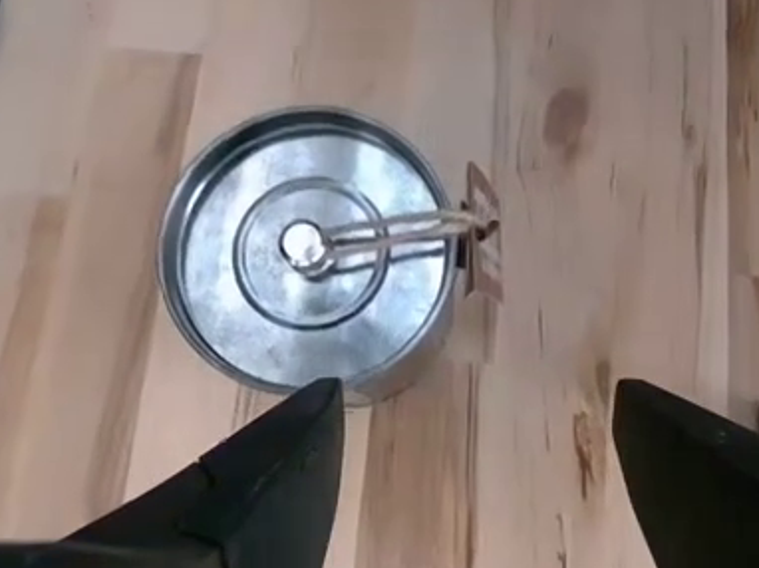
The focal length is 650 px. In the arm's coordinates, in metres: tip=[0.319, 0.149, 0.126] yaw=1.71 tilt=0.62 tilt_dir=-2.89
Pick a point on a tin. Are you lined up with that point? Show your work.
Tin: pixel (308, 171)
Spot straight below the gripper: (487, 431)
Gap right in the picture: about -0.045 m
Gap up in the picture: about 0.063 m
Picture right, in the arm's axes = (cos(yaw), sin(yaw)) = (cos(1.71), sin(1.71)) = (-0.139, 0.990)
Picture up, in the arm's axes = (-sin(yaw), cos(yaw)) = (-0.990, -0.139)
Move = gap right * picture right + gap up * picture up = -0.045 * (-0.139, 0.990) + 0.063 * (-0.990, -0.139) = (-0.056, -0.053) m
New position = tip + move = (0.319, 0.149) + (-0.056, -0.053) = (0.263, 0.096) m
Length of the move = sqrt((-0.056)^2 + (-0.053)^2) = 0.077 m
Lined up (within 0.02 m)? 0.077 >= 0.02, so no
